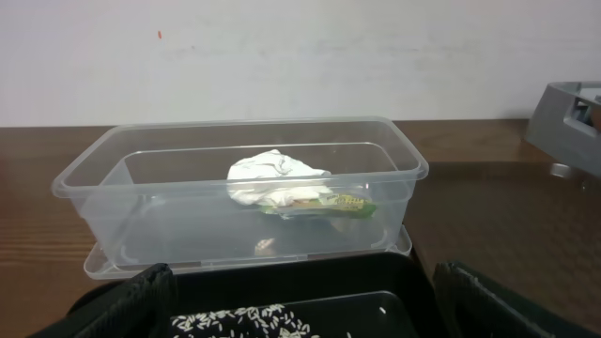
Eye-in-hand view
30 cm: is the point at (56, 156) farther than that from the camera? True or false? true
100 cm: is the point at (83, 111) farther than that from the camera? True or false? false
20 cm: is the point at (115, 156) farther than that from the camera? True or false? true
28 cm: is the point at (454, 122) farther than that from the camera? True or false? true
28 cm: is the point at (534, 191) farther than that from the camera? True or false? true
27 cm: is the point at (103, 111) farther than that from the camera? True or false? true
